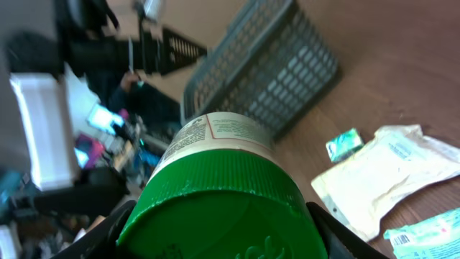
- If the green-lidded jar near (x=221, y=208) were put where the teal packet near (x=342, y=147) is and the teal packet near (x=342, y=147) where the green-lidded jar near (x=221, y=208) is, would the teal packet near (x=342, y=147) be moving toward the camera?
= yes
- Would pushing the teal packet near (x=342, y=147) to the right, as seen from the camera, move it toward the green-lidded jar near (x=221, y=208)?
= no
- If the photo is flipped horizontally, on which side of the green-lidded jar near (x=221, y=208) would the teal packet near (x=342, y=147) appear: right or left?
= left
